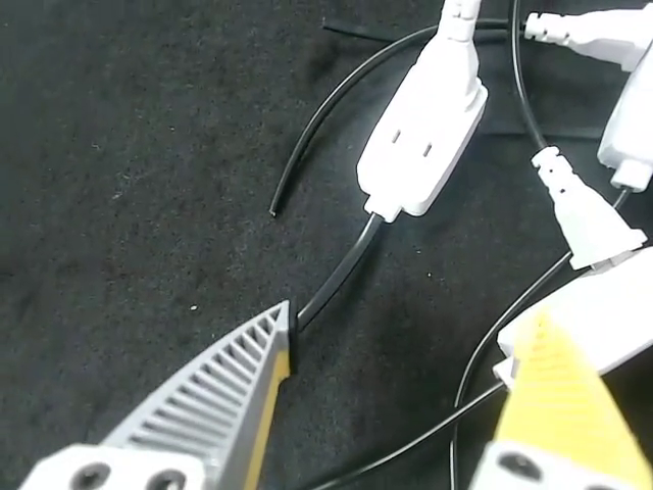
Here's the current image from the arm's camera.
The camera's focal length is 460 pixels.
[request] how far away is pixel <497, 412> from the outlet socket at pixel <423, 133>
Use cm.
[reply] 9.6 centimetres
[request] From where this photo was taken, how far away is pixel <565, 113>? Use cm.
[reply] 17.6 centimetres
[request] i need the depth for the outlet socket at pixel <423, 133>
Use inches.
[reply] 6.3 inches
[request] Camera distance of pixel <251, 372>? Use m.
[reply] 0.104 metres
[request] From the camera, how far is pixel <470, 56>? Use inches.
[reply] 5.9 inches
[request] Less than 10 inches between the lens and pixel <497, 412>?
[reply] yes
